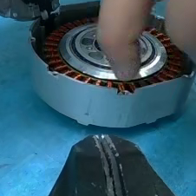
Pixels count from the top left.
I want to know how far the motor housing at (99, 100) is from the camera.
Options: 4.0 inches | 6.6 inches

6.6 inches

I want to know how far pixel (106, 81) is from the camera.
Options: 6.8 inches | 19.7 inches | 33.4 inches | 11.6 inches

6.8 inches

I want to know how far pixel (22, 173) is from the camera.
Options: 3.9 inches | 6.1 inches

6.1 inches

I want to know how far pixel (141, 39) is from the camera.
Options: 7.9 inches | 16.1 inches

7.9 inches

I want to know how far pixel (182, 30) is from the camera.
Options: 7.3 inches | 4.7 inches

4.7 inches

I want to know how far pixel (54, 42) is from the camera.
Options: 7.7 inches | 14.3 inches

7.7 inches

